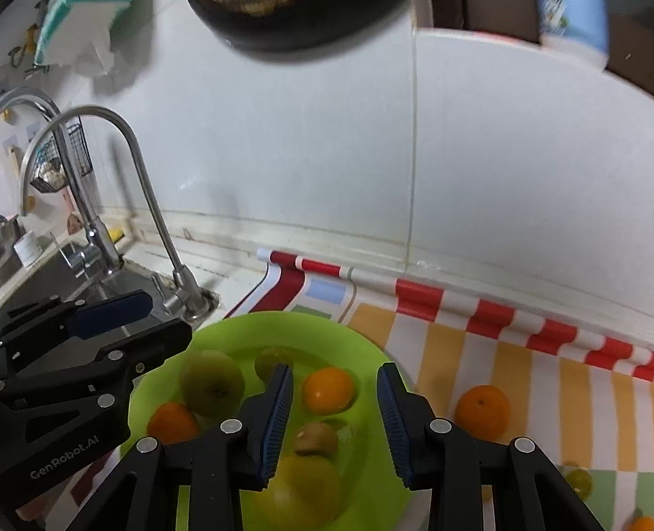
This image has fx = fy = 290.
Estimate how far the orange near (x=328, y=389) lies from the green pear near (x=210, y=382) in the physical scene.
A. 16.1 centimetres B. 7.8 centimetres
B
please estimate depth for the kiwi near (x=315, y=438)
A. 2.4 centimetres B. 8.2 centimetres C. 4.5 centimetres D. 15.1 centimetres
D
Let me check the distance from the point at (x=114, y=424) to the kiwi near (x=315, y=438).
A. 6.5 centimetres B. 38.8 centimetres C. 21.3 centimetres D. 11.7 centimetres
D
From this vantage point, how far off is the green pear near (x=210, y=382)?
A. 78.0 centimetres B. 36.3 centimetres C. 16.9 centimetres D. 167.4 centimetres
C
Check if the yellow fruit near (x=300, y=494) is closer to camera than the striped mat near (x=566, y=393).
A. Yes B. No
A
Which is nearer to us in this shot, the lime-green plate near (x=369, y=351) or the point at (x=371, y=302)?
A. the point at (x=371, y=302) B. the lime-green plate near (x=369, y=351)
B
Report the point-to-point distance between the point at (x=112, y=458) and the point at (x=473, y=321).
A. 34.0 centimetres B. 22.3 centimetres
A
